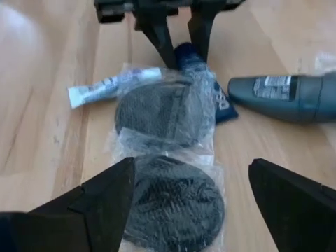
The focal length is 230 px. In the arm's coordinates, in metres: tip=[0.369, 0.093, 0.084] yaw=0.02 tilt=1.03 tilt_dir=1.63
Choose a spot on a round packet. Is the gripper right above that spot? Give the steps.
Round packet: pixel (171, 199)
Going straight down, the gripper lands at: (190, 217)
Error right in the picture: about -0.014 m
Error up in the picture: about 0.013 m
Picture right, in the arm's axes = (cos(yaw), sin(yaw)) = (cos(0.02), sin(0.02)) = (1.000, 0.020)
Picture up, in the arm's axes = (-sin(yaw), cos(yaw)) = (-0.020, 1.000)
Move = error right * picture right + error up * picture up = -0.014 * (1.000, 0.020) + 0.013 * (-0.020, 1.000) = (-0.014, 0.013) m
Target = tip + move = (0.369, 0.093) + (-0.014, 0.013) = (0.355, 0.106) m
Length of the move = sqrt((-0.014)^2 + 0.013^2) = 0.019 m
Lined up (within 0.02 m)? 0.019 < 0.02, so yes
